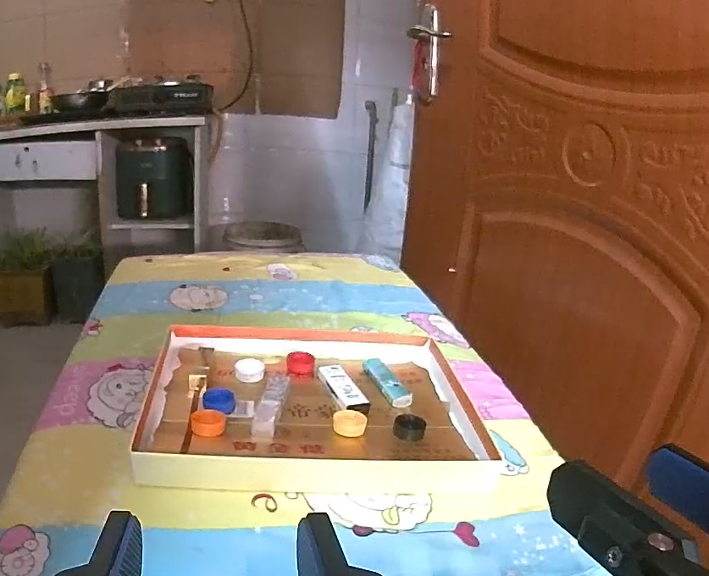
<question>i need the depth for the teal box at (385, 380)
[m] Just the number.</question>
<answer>0.540</answer>
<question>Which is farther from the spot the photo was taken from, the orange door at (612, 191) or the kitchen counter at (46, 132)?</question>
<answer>kitchen counter</answer>
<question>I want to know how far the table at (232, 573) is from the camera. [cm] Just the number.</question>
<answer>29.7</answer>
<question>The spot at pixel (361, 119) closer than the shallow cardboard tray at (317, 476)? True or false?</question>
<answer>false</answer>
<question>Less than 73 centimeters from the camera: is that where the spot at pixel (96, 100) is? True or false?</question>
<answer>false</answer>
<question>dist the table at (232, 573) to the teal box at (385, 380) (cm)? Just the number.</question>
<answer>28.1</answer>
